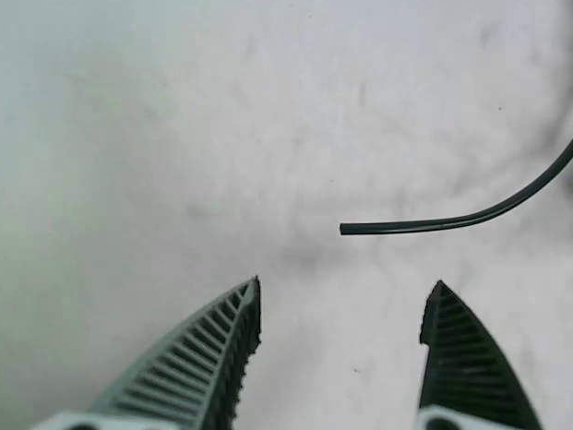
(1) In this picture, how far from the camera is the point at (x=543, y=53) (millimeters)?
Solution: 172 millimeters
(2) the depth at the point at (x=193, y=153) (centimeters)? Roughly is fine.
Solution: 17 centimeters
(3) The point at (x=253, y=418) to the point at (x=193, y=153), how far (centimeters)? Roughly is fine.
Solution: 10 centimeters
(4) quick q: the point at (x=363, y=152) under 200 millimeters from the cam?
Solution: yes
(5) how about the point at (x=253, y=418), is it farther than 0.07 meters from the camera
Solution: yes
